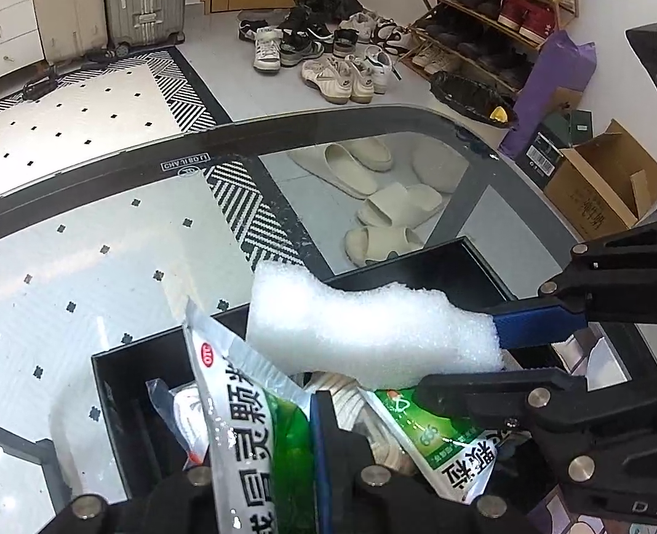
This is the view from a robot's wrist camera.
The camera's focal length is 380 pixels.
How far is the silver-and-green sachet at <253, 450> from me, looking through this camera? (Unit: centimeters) 7.9 cm
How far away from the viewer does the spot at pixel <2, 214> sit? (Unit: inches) 8.9 in
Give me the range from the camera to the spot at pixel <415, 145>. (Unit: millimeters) 451 mm
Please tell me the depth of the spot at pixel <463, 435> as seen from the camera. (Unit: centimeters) 12.2 cm
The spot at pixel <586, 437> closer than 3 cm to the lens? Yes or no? no
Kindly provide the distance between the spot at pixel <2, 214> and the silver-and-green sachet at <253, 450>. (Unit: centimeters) 30.8 cm
